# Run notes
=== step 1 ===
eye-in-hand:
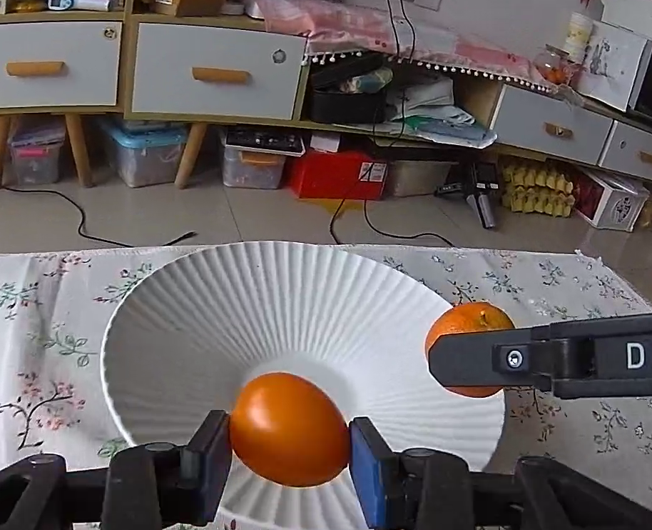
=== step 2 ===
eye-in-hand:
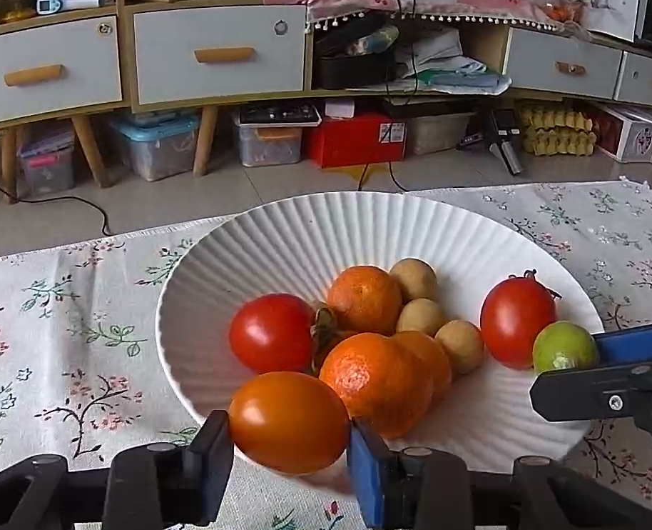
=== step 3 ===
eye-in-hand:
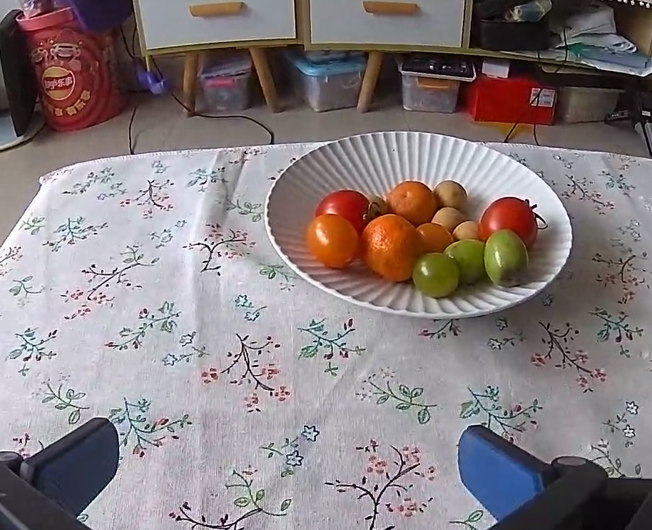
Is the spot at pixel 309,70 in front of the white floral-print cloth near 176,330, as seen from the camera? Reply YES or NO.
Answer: NO
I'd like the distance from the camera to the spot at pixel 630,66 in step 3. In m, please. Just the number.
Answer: 1.13
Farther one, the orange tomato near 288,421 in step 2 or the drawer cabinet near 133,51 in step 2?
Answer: drawer cabinet
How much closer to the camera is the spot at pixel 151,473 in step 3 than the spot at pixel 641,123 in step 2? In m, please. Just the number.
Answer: 1.25
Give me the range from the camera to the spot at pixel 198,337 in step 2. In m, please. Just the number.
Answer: 0.23
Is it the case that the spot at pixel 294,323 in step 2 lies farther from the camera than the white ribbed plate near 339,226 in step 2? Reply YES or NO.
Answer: NO
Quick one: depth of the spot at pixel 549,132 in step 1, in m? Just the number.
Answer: 1.41
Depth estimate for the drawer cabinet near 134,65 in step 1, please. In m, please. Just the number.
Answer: 0.99
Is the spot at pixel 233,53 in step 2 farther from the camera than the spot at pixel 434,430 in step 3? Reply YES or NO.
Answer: YES
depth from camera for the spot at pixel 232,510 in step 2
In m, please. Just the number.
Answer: 0.19
